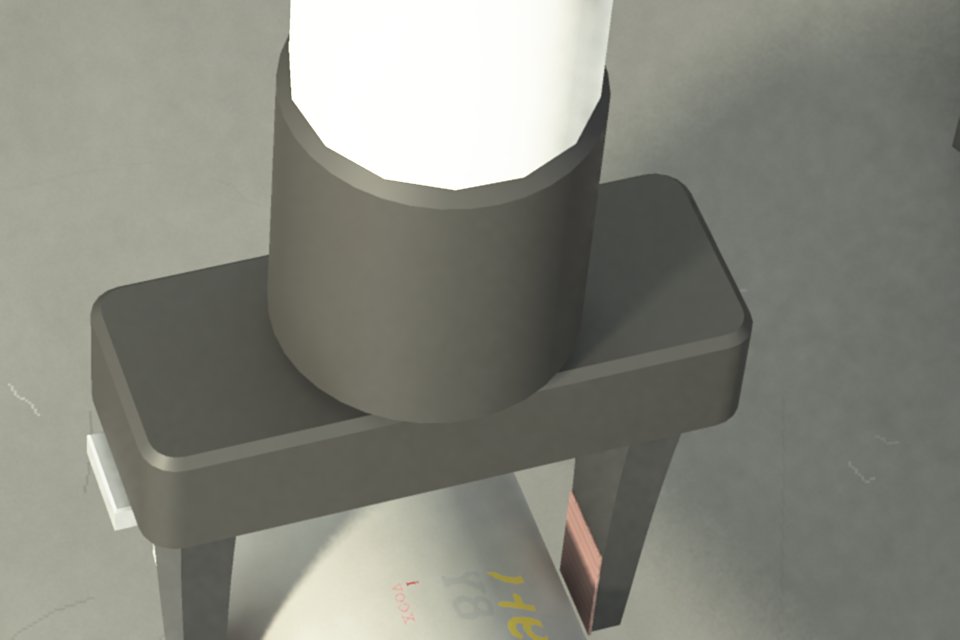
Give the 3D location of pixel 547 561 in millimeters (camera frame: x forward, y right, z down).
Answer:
(821, 13, 48)

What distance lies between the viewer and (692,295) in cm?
74.8

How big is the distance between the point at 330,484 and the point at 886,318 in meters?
0.288

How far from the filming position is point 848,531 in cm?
97.2

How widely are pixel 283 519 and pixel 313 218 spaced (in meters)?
0.068

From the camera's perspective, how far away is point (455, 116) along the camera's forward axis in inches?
26.16

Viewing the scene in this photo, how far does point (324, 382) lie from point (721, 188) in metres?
0.298

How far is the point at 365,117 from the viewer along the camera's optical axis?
26.41 inches

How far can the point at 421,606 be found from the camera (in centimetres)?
78.9

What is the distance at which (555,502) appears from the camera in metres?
0.975

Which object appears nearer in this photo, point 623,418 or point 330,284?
point 330,284

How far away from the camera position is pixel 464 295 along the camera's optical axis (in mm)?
696

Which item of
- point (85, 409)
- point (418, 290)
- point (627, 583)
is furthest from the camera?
point (85, 409)

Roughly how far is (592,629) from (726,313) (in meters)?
0.102

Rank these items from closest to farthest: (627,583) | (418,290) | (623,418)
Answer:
1. (418,290)
2. (623,418)
3. (627,583)

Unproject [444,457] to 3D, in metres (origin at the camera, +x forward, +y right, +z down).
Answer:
(0.739, -0.006, 0.025)

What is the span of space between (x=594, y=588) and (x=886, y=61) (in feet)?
0.812

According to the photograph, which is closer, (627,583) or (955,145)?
(627,583)

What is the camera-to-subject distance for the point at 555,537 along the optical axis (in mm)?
972

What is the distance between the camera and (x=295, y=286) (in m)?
0.713

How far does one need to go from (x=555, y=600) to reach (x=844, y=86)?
9.67 inches

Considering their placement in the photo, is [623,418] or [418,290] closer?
[418,290]

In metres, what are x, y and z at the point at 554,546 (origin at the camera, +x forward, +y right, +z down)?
(0.971, 0.017, 0.053)
